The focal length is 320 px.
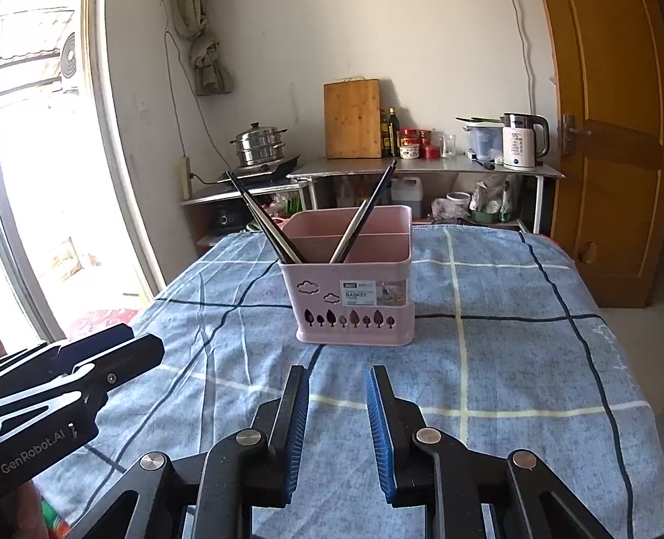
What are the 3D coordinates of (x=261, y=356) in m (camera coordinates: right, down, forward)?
(-0.087, 0.107, 0.376)

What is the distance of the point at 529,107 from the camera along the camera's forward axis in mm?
1289

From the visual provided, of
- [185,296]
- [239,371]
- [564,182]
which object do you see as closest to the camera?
[239,371]

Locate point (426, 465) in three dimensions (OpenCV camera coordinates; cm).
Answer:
(2.4, 5.0, 6.8)

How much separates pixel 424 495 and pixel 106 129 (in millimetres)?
1699

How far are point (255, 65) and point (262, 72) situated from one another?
0.230 ft

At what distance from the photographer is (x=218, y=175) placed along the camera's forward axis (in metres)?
1.83

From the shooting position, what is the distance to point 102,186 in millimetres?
1271

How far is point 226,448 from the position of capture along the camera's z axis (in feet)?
0.23

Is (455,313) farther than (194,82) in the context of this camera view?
No

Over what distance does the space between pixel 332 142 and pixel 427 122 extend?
0.53 metres

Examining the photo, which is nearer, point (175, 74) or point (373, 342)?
point (373, 342)

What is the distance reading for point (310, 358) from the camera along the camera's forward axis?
0.36 metres

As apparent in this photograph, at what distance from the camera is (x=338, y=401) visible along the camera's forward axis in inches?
11.87

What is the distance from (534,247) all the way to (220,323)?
1.893 feet

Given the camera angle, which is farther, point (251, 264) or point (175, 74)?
point (175, 74)

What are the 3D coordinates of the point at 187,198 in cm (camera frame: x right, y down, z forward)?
(-77.4, -39.7, 157.0)

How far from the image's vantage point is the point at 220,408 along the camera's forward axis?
30.8 centimetres

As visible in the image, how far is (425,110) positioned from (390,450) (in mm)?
1742

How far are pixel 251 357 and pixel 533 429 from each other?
0.33 m

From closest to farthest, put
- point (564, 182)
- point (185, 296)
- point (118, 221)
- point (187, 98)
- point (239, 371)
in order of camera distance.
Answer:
point (239, 371)
point (185, 296)
point (564, 182)
point (118, 221)
point (187, 98)

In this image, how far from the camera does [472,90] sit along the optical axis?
1.35 meters

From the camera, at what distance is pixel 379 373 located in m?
0.11
